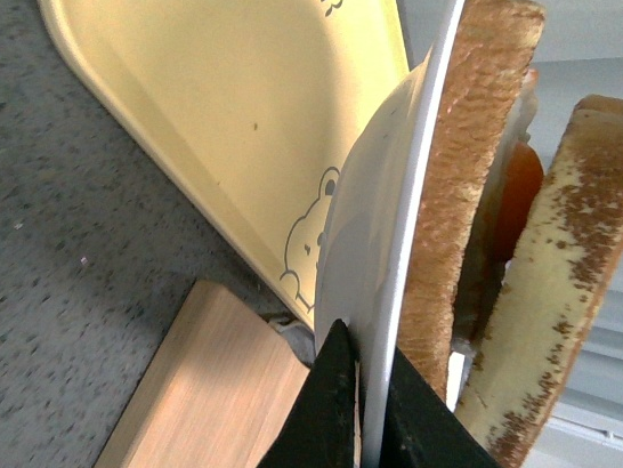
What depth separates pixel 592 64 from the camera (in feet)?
1.246

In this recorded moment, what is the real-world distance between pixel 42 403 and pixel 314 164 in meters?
0.186

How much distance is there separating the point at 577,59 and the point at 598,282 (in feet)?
1.121

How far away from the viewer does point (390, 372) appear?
0.079 metres

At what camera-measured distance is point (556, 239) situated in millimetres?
98

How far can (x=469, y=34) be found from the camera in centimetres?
8.5

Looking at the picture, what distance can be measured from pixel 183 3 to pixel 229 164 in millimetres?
67

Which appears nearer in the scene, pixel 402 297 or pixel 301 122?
pixel 402 297

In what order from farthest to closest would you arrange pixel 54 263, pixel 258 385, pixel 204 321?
pixel 258 385 → pixel 204 321 → pixel 54 263

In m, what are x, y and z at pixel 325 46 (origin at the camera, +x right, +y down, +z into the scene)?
(0.008, -0.109, 0.271)

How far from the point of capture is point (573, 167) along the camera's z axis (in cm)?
9.8

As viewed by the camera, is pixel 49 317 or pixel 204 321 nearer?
pixel 49 317

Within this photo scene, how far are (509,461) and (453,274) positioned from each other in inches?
2.12

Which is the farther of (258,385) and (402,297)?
(258,385)

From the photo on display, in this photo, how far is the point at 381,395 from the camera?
0.237 ft

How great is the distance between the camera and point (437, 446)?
6.4cm

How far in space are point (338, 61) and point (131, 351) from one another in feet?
0.677

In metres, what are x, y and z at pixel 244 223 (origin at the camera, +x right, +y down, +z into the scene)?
(-0.033, -0.005, 0.224)

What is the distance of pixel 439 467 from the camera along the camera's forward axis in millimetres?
60

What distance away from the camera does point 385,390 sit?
0.244 ft

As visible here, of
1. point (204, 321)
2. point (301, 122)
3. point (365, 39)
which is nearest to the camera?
point (204, 321)

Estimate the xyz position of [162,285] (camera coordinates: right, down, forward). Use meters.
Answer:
(-0.062, 0.022, 0.189)

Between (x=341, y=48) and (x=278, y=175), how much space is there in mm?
100
